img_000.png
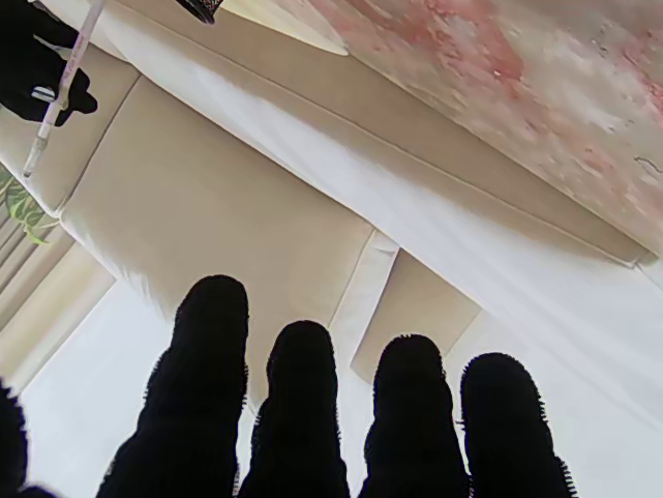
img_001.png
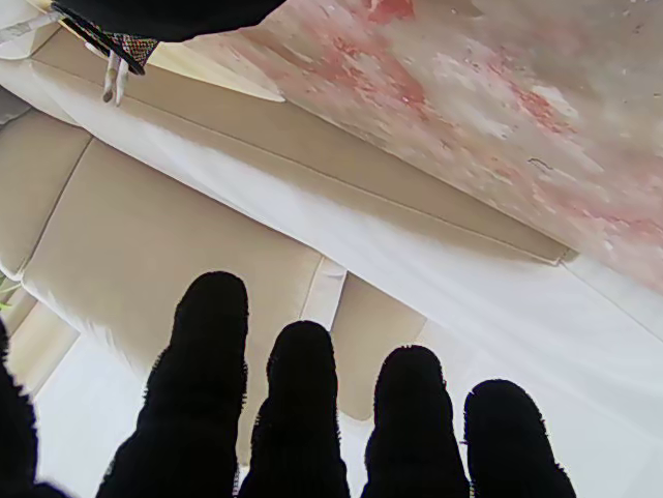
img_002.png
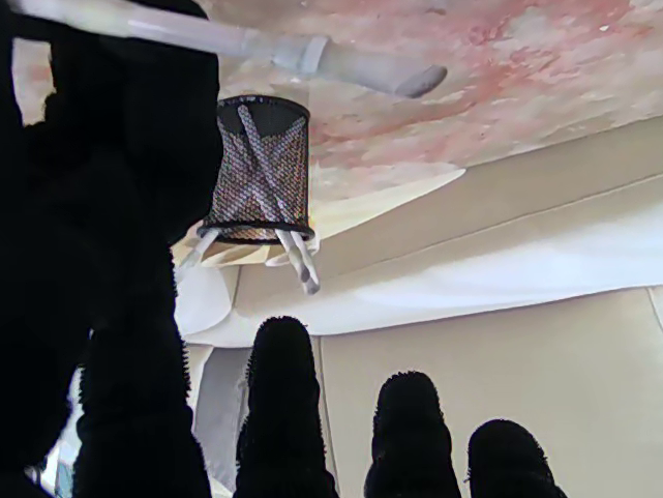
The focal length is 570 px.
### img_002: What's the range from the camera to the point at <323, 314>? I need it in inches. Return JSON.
{"answer_in": 26}

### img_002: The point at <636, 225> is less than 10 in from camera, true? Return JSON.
{"answer": false}

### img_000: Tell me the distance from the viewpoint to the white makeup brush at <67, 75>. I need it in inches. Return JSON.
{"answer_in": 17}

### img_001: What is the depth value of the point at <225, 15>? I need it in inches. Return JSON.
{"answer_in": 10}

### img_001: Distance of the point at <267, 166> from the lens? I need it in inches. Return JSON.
{"answer_in": 24}

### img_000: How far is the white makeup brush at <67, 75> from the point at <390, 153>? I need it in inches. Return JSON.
{"answer_in": 12}

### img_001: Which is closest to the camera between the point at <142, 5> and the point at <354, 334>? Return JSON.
{"answer": "point at <142, 5>"}

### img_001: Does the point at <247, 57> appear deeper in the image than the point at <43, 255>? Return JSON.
{"answer": false}

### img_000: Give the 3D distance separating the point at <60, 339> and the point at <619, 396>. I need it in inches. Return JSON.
{"answer_in": 22}

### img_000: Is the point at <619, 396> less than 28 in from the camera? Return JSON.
{"answer": true}

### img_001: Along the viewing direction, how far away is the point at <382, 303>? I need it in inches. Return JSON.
{"answer_in": 23}

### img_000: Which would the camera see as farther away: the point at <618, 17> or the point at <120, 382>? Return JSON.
{"answer": "point at <120, 382>"}

